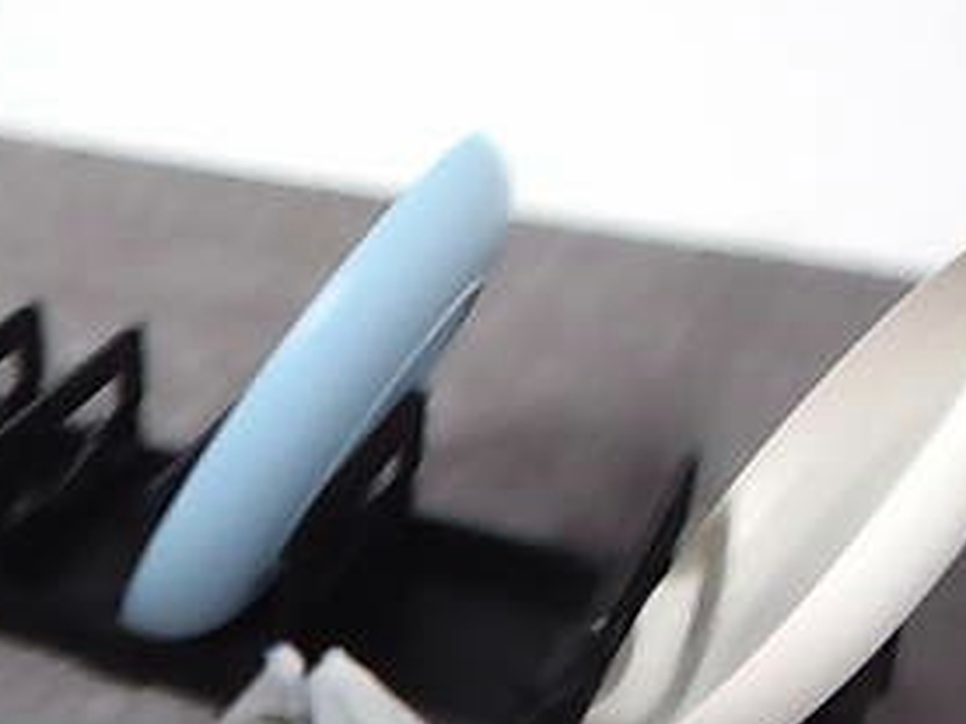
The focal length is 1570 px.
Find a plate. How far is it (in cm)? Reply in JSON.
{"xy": [390, 309], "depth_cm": 43.2}
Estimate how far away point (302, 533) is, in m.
0.494
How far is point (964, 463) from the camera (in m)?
0.363
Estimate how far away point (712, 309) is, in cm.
77.3
